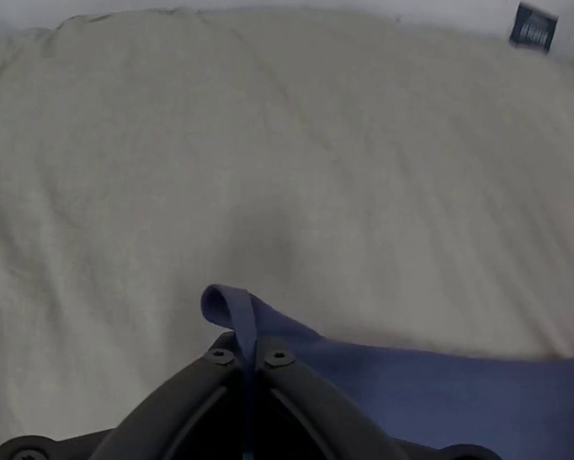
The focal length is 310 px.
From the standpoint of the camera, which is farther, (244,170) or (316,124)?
(316,124)

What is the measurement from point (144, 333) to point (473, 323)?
0.641 ft

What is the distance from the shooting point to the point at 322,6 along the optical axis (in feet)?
1.986

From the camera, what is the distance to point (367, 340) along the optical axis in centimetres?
16.6

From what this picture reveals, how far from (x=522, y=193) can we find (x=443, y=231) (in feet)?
0.389

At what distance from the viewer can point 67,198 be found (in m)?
0.200

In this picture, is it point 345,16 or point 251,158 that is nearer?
point 251,158

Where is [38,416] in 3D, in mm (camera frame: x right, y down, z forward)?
(-129, 106, 115)

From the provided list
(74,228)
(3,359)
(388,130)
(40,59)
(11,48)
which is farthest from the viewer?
(11,48)

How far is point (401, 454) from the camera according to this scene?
0.178 ft

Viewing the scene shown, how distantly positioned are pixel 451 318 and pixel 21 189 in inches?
13.22

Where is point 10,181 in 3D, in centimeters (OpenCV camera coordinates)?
(-24.5, -3.7, 20.3)

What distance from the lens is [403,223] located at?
0.215 metres

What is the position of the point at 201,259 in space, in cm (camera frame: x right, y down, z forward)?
(-5.1, 1.8, 18.6)

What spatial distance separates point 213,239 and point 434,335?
148mm

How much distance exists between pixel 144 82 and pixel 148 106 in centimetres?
6.1

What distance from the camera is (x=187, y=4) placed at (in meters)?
0.581

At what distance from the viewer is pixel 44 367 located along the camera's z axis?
0.131m

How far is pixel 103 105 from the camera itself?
0.277 metres

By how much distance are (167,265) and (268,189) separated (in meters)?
0.089

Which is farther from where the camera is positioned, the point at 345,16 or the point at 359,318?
the point at 345,16

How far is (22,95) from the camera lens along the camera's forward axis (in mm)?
294

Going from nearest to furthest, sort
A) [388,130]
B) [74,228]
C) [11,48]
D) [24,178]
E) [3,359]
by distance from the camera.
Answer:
[3,359] → [74,228] → [24,178] → [388,130] → [11,48]
